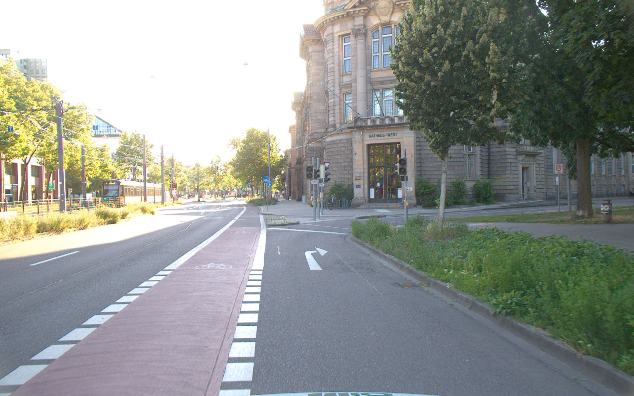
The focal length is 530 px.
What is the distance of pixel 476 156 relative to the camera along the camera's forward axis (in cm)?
4907

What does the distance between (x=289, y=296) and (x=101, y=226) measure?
20.5 meters

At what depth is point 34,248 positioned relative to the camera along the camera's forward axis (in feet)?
52.4

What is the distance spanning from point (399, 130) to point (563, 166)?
16.1m

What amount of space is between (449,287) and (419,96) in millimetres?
8223

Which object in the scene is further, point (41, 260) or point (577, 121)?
point (577, 121)

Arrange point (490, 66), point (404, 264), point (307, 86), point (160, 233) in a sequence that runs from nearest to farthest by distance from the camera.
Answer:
point (404, 264), point (490, 66), point (160, 233), point (307, 86)

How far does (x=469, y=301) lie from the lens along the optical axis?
768cm

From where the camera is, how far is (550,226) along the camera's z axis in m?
19.0

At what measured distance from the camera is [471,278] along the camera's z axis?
8.28m

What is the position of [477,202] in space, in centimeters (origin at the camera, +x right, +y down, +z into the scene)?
(1403, 63, 4803)

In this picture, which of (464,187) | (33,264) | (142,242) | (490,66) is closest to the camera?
(33,264)

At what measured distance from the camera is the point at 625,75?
1300 cm

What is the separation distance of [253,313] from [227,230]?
1724 centimetres

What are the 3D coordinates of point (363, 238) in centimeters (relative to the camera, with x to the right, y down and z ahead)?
(134, 133, 1723)

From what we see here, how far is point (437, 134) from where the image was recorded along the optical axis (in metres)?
15.9

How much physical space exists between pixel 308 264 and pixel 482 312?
5.70 metres

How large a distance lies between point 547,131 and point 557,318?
54.3 ft

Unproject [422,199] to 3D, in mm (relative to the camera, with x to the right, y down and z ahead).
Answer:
(8474, 405, 45211)

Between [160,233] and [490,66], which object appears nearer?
[490,66]

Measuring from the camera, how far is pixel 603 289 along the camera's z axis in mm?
5559

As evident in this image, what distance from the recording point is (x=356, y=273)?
36.2 feet

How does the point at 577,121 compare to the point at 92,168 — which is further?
the point at 92,168
